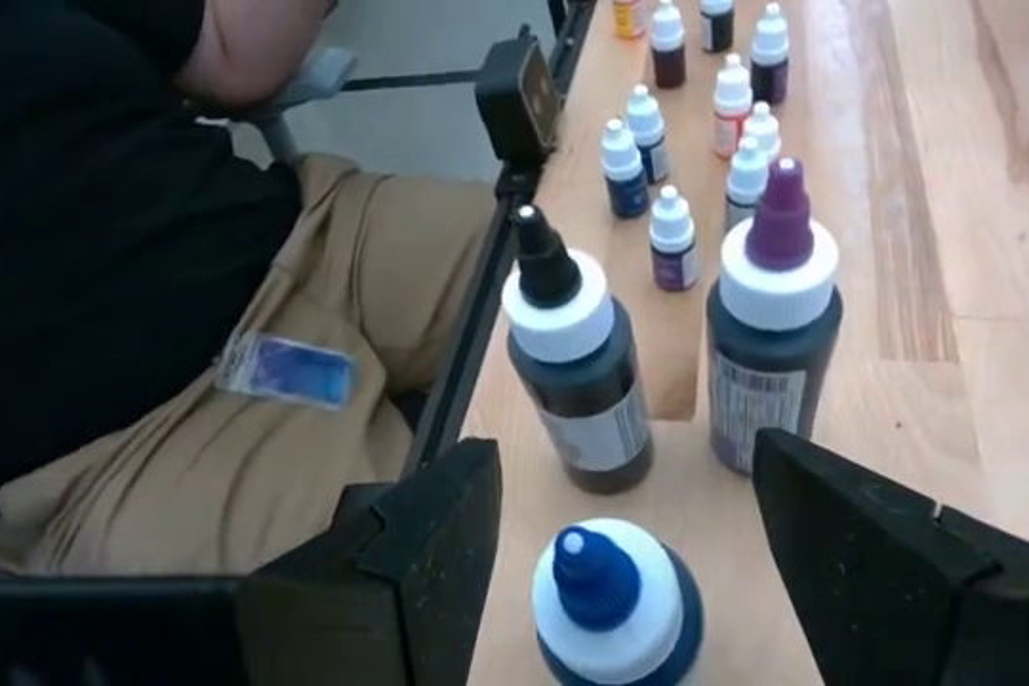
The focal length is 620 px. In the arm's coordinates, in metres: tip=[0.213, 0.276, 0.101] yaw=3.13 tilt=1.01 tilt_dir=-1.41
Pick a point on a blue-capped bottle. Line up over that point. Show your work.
Blue-capped bottle: at (616, 606)
Going straight down, the gripper lands at: (694, 601)
Error right in the image: about -0.006 m
Error up in the image: about -0.024 m
Image right, in the arm's axes = (cos(yaw), sin(yaw)) = (cos(3.13), sin(3.13)) = (-1.000, 0.012)
Image up, in the arm's axes = (-sin(yaw), cos(yaw)) = (-0.012, -1.000)
Move = error right * image right + error up * image up = -0.006 * (-1.000, 0.012) + (-0.024) * (-0.012, -1.000) = (0.006, 0.024) m
Target = tip + move = (0.213, 0.276) + (0.006, 0.024) = (0.219, 0.300) m
Length of the move = sqrt(0.006^2 + 0.024^2) = 0.025 m
Lined up to begin with (within 0.02 m)? 0.025 >= 0.02, so no
